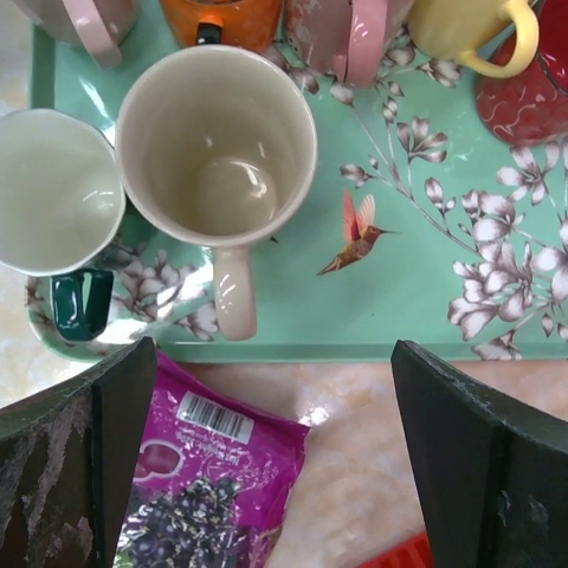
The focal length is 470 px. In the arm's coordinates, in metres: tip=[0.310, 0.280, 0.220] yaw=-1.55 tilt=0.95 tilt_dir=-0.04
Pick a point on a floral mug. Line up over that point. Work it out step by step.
Floral mug: at (355, 46)
Going straight down, the gripper lands at: (253, 334)
Offset right in the picture ≈ 0.049 m
Offset up in the picture ≈ 0.158 m
Picture right, in the arm's axes = (cos(yaw), sin(yaw)) = (cos(-1.55), sin(-1.55)) = (0.021, -1.000)
Picture up, in the arm's axes = (-sin(yaw), cos(yaw)) = (1.000, 0.021)
Move = offset right · picture right + offset up · picture up = 0.049 · (0.021, -1.000) + 0.158 · (1.000, 0.021) = (0.159, -0.046) m
New position = tip + move = (0.310, 0.280) + (0.159, -0.046) = (0.469, 0.234) m
Length of the move = √(0.159² + (-0.046)²) = 0.166 m
Lined up to begin with (within 0.02 m)? 0.166 ≥ 0.02, so no
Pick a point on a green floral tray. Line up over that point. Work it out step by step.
Green floral tray: at (497, 263)
Going straight down, the gripper lands at: (253, 334)
Offset right in the picture ≈ 0.190 m
Offset up in the picture ≈ 0.057 m
Picture right, in the arm's axes = (cos(yaw), sin(yaw)) = (cos(-1.55), sin(-1.55)) = (0.021, -1.000)
Picture up, in the arm's axes = (-sin(yaw), cos(yaw)) = (1.000, 0.021)
Move = offset right · picture right + offset up · picture up = 0.190 · (0.021, -1.000) + 0.057 · (1.000, 0.021) = (0.061, -0.189) m
New position = tip + move = (0.310, 0.280) + (0.061, -0.189) = (0.371, 0.091) m
Length of the move = √(0.061² + (-0.189)²) = 0.199 m
Lined up to begin with (within 0.02 m)? 0.199 ≥ 0.02, so no
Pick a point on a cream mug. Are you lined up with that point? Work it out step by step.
Cream mug: at (447, 28)
Going straight down, the gripper lands at: (253, 334)
Offset right in the picture ≈ 0.128 m
Offset up in the picture ≈ 0.211 m
Picture right, in the arm's axes = (cos(yaw), sin(yaw)) = (cos(-1.55), sin(-1.55)) = (0.021, -1.000)
Picture up, in the arm's axes = (-sin(yaw), cos(yaw)) = (1.000, 0.021)
Move = offset right · picture right + offset up · picture up = 0.128 · (0.021, -1.000) + 0.211 · (1.000, 0.021) = (0.214, -0.124) m
New position = tip + move = (0.310, 0.280) + (0.214, -0.124) = (0.524, 0.156) m
Length of the move = √(0.214² + (-0.124)²) = 0.247 m
Lined up (within 0.02 m)? 0.247 ≥ 0.02, so no
